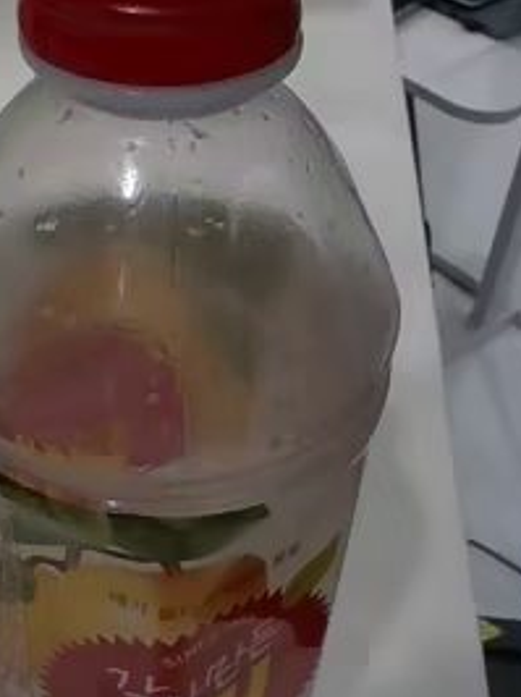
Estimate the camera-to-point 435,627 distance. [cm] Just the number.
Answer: 28.1
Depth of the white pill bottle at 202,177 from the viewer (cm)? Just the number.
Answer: not in frame
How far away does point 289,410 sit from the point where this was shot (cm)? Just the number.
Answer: 12.5
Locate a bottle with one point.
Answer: 155,368
